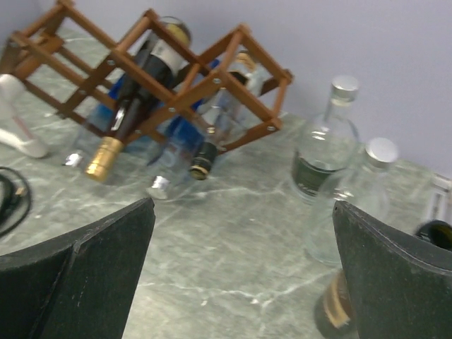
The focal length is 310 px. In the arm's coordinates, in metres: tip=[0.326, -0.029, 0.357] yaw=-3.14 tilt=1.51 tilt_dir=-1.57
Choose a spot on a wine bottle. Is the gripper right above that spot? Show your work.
Wine bottle: at (159, 61)
Where the gripper would land: (243, 329)
Error right in the image ≈ -0.149 m
Error up in the image ≈ 0.372 m
Image right, in the arm's axes = (cos(yaw), sin(yaw)) = (cos(-3.14), sin(-3.14)) = (-1.000, -0.002)
Image up, in the arm's axes = (-sin(yaw), cos(yaw)) = (0.002, -1.000)
Move = error right * image right + error up * image up = -0.149 * (-1.000, -0.002) + 0.372 * (0.002, -1.000) = (0.150, -0.372) m
New position = tip + move = (0.326, -0.029) + (0.150, -0.372) = (0.476, -0.401) m
Length of the move = sqrt(0.150^2 + (-0.372)^2) = 0.401 m
Lined up (within 0.02 m)? 0.401 >= 0.02, so no
